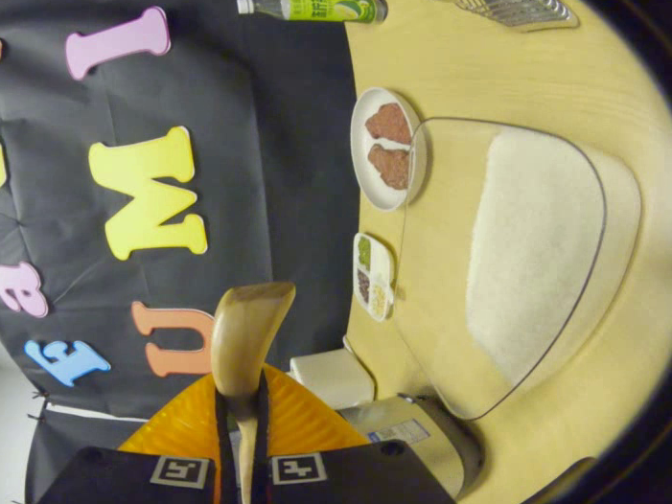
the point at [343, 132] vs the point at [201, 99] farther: the point at [343, 132]
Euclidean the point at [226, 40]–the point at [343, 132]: 14.6 inches
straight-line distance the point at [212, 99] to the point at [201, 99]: 1.0 inches
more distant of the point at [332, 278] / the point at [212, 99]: the point at [332, 278]
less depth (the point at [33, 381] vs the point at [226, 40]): the point at [226, 40]
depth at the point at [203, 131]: 23.7 inches
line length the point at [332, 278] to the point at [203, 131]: 20.6 inches
